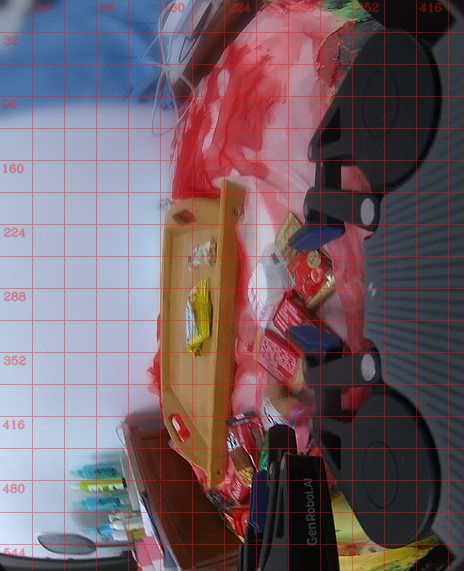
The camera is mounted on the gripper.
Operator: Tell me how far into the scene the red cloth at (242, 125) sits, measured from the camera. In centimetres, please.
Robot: 26.8
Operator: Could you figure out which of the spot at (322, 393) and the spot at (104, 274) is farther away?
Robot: spot at (104, 274)
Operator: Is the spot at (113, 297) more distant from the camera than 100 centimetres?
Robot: No.
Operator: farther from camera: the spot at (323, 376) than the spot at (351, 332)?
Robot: No.
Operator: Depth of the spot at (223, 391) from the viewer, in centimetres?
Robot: 27.7
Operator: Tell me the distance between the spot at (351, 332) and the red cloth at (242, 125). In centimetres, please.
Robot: 25.2
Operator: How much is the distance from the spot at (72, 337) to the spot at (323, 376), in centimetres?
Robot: 73.4
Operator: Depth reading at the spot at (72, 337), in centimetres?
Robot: 64.0
